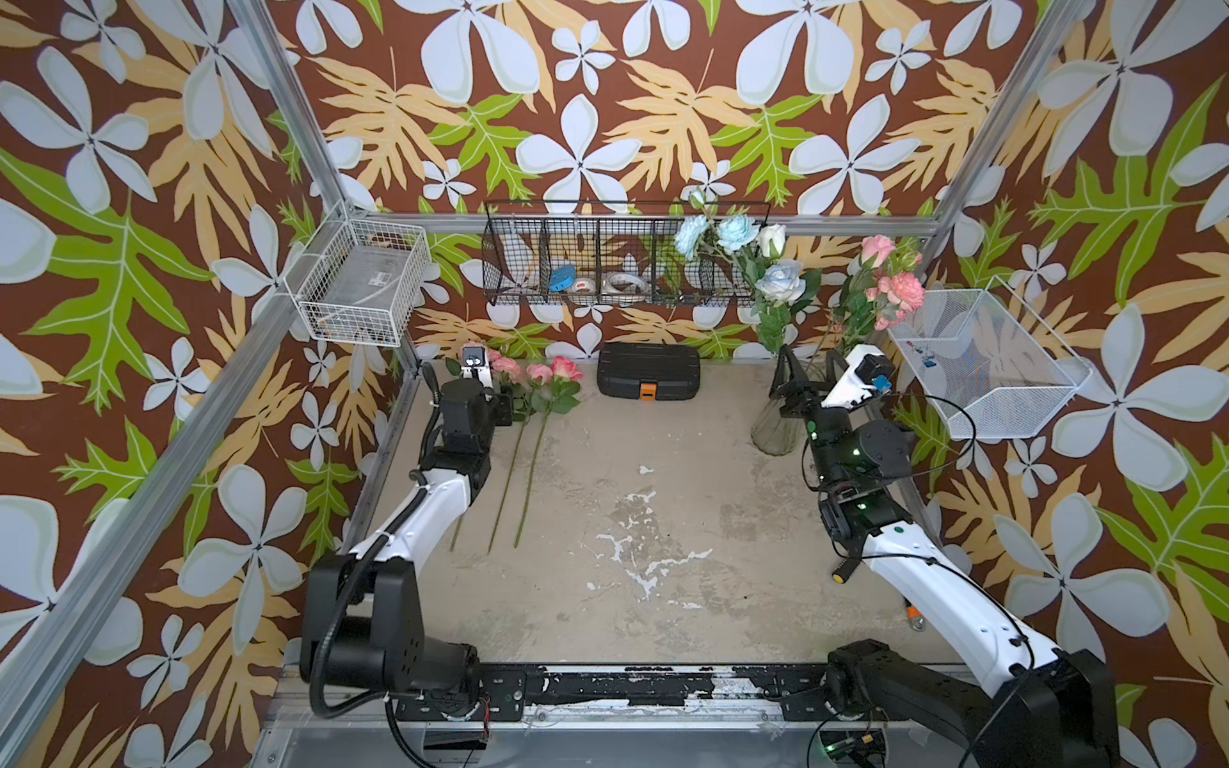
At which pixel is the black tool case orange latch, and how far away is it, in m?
(648, 372), 1.150 m
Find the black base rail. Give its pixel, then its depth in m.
(495, 694), 0.753 m
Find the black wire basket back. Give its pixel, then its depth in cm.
(555, 253), 99.1 cm
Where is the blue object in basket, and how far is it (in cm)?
(562, 278), 96.4 cm
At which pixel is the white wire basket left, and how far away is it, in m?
(359, 283), 0.865 m
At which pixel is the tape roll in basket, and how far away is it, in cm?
(623, 281), 99.8 cm
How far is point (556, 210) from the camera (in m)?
0.949
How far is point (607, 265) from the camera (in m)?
1.013
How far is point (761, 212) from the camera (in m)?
0.932
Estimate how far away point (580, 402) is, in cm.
115.0
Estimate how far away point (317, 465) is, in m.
0.868
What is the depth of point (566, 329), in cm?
119.1
